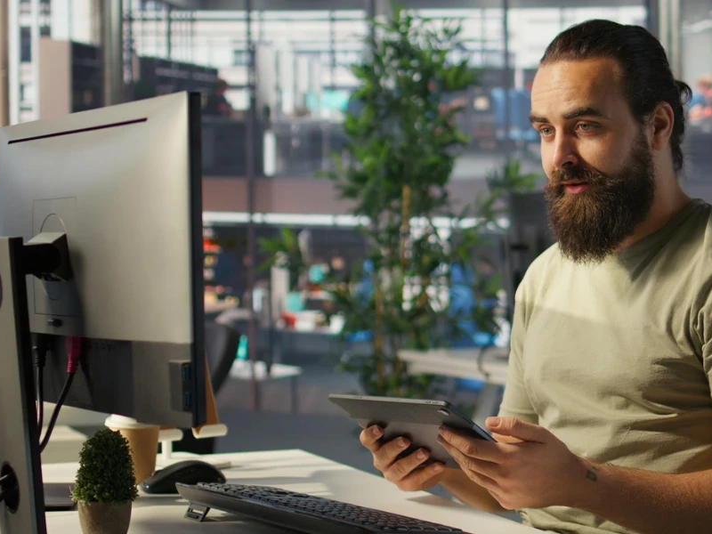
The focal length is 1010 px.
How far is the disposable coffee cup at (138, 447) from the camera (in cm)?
181.1
